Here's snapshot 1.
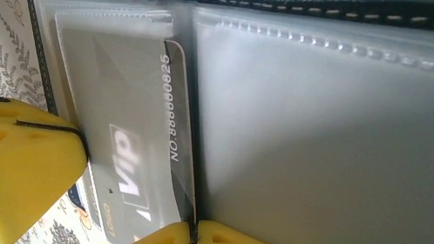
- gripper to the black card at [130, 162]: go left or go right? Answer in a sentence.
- The answer is left.
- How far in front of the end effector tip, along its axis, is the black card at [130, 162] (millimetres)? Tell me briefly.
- Around 18 millimetres forward.
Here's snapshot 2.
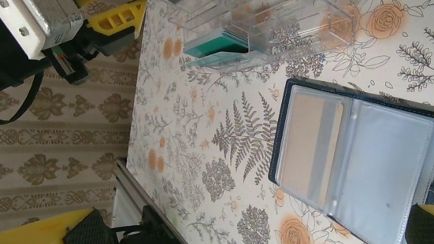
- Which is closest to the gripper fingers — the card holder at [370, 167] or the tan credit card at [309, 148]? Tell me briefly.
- Should be the card holder.
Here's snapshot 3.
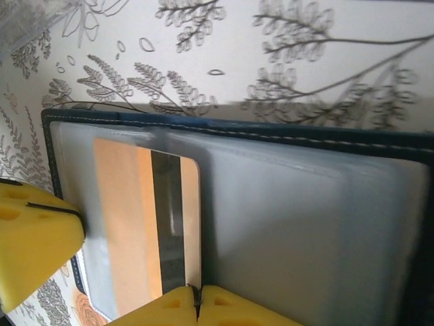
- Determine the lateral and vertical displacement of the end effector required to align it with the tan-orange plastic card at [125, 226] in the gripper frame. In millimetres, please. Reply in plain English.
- 26 millimetres left and 12 millimetres up to line up with the tan-orange plastic card at [125, 226].
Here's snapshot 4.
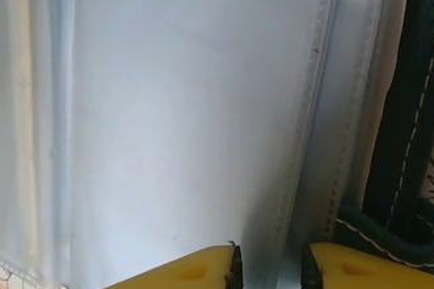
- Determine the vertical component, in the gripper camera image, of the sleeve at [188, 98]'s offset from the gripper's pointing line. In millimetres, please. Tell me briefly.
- Looks like 28 millimetres up.
